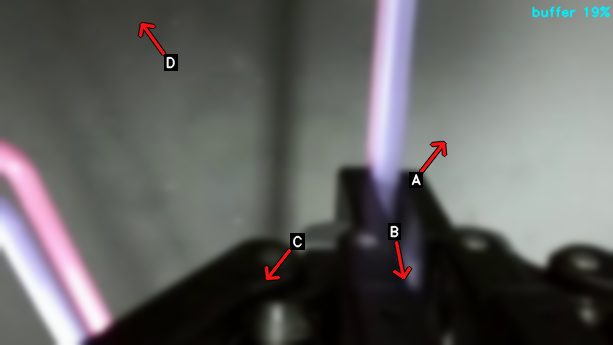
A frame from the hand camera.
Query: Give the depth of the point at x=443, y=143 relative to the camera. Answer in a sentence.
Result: The scene depth at the point at x=443, y=143 is 24 centimeters.
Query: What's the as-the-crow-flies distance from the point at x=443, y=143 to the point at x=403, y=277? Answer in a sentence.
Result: The Euclidean distance from the point at x=443, y=143 to the point at x=403, y=277 measures 13 centimeters.
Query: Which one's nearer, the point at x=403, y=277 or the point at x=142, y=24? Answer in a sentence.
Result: In the depth comparison of the point at x=403, y=277 and the point at x=142, y=24, the closer one is the point at x=403, y=277.
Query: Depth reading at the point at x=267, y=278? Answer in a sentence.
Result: The camera sees the point at x=267, y=278 at a depth of 11 centimeters.
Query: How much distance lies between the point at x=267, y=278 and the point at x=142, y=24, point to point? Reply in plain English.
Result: Straight-line distance, the point at x=267, y=278 to the point at x=142, y=24: 14 centimeters.
